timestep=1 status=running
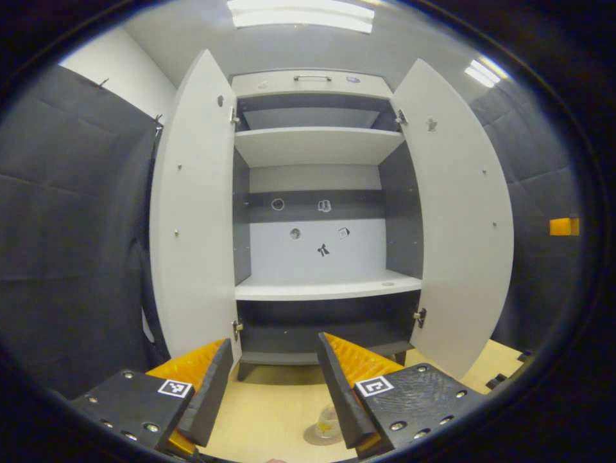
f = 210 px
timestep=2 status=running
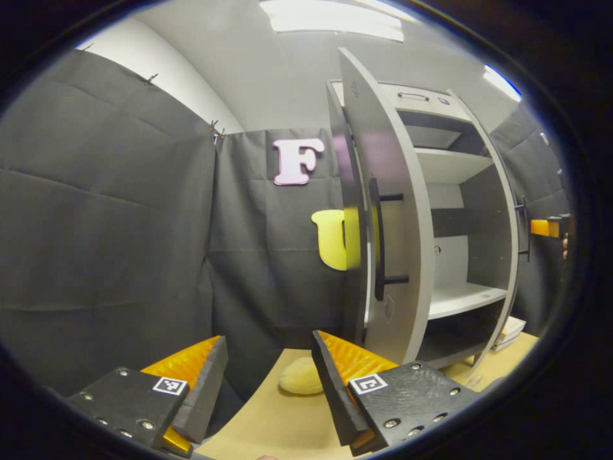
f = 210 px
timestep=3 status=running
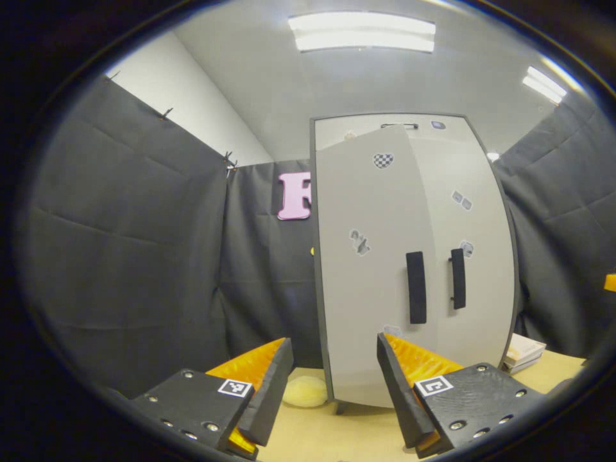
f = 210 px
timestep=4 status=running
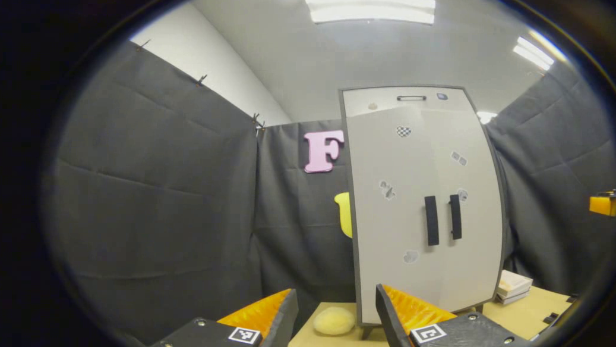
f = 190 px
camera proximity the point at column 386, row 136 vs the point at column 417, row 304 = point at column 417, row 304
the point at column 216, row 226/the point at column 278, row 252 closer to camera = point at column 216, row 226
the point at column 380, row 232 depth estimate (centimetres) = 53.1
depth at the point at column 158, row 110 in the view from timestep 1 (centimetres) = 132.9
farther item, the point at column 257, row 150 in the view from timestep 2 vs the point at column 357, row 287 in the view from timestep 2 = point at column 257, row 150 in the view from timestep 2
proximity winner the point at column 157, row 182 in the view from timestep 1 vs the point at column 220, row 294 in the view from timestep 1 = point at column 157, row 182 in the view from timestep 1
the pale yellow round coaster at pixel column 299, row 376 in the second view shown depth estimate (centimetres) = 54.1
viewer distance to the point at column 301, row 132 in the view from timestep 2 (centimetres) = 117.9
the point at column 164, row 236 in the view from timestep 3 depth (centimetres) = 78.4
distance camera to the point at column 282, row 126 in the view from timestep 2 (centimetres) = 279.7
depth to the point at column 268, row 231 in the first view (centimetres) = 71.9
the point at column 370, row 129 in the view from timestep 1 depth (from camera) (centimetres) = 48.9
